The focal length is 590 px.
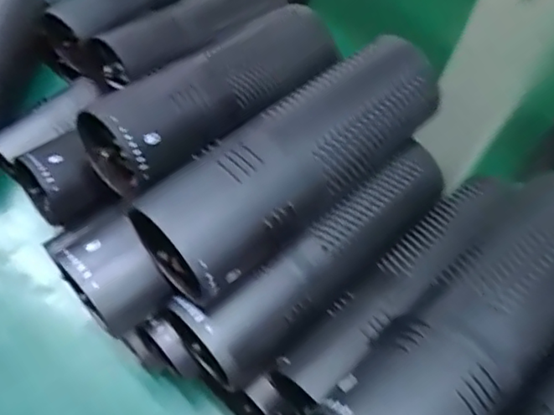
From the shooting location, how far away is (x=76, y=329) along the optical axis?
0.426 meters

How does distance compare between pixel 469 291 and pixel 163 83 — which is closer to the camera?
pixel 469 291

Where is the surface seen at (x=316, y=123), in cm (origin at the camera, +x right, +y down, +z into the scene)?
(1.9, -4.0, 28.0)

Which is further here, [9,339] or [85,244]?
[9,339]

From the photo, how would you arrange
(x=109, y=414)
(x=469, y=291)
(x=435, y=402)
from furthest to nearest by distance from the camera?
(x=109, y=414) > (x=469, y=291) > (x=435, y=402)

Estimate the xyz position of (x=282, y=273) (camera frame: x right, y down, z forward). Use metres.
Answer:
(0.003, 0.033, 0.299)

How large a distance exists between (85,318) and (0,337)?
5.9cm

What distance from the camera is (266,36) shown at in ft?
1.194

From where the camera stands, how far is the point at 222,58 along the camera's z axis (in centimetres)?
34.3

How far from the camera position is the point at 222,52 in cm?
34.4

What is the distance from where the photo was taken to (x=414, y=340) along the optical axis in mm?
232

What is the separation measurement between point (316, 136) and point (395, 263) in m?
0.081

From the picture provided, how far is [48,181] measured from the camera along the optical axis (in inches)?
15.34

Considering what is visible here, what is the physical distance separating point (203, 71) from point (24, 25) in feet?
0.769

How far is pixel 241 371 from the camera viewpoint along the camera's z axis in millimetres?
294

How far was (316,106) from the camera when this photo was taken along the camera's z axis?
0.937ft

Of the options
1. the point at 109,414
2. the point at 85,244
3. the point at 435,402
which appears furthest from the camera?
the point at 109,414

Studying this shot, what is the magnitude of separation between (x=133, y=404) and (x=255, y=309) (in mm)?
173

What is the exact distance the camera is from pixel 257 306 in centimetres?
29.3

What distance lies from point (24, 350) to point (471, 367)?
32.1 cm

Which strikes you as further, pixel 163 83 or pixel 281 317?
pixel 163 83

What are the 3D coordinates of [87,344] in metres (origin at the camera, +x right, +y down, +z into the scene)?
(-0.135, 0.097, 0.423)
